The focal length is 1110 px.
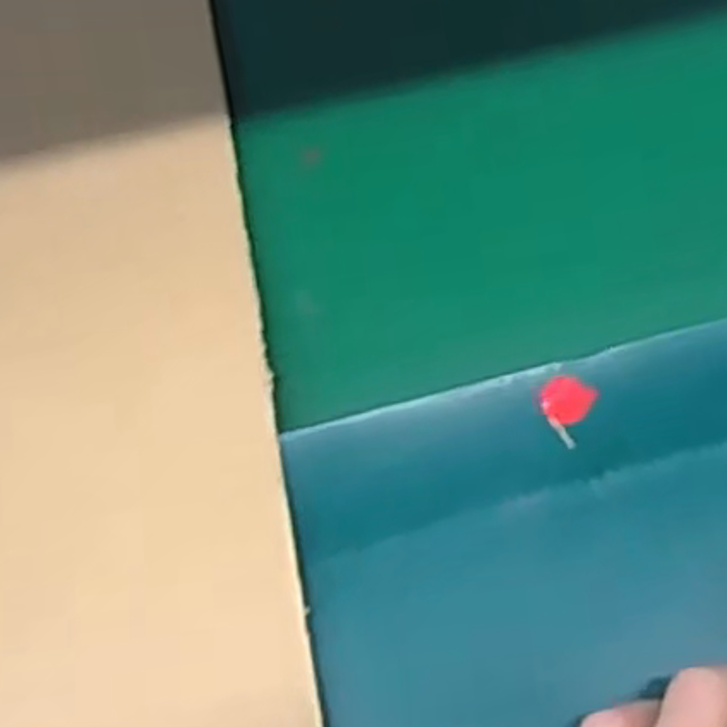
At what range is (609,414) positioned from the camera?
14.57 inches

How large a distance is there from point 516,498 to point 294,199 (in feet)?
0.467

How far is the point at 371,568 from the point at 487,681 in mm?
49

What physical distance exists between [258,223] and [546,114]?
14.2 cm

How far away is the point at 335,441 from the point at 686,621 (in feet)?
0.411

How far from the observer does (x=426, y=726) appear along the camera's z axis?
13.73 inches

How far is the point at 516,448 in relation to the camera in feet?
1.212

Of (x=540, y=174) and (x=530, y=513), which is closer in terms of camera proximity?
(x=530, y=513)

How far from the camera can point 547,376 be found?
0.377 metres

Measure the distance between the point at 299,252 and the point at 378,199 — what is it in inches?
1.62

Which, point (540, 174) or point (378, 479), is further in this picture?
point (540, 174)

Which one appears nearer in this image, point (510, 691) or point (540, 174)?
point (510, 691)

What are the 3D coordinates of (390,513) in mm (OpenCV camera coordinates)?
(10, 47, 366)

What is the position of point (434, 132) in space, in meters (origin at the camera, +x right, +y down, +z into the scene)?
(0.029, -0.095, 0.451)

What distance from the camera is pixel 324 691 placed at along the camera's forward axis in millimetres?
351

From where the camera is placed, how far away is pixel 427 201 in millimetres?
445

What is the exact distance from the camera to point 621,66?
478 mm

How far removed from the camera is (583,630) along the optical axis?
35.2 centimetres

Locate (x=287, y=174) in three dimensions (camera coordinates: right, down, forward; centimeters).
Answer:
(-2.9, -7.3, 42.3)

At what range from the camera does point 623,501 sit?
359 mm

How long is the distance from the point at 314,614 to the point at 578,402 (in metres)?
0.108
